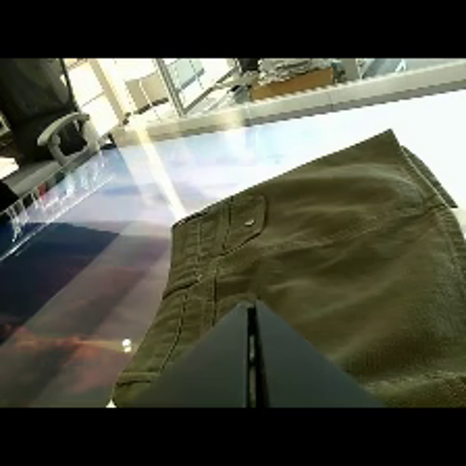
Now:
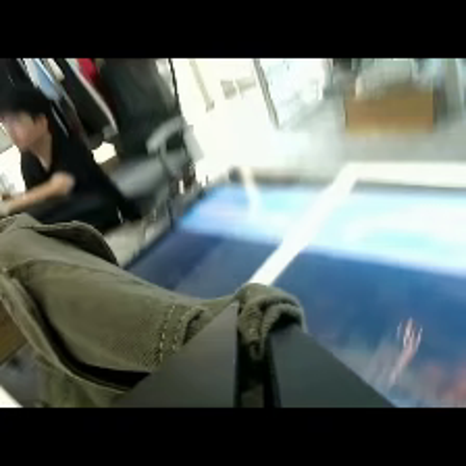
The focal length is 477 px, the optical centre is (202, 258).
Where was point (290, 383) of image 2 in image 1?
on the gripper
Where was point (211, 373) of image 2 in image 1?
on the gripper
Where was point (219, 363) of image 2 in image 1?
on the gripper
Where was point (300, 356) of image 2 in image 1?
on the gripper
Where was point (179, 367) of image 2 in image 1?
on the gripper
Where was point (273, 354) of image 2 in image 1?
on the gripper
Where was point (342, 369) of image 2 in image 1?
on the gripper
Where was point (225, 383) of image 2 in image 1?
on the gripper
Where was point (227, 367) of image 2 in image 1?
on the gripper
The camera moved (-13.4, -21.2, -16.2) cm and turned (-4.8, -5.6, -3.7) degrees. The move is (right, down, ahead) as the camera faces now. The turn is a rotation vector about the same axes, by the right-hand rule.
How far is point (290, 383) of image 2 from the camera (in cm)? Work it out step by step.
In image 1: it moves with the camera, so can't triangulate
Depth by eye ≈ 11.2 cm
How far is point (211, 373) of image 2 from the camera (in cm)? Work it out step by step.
In image 1: it moves with the camera, so can't triangulate
Depth by eye ≈ 11.1 cm
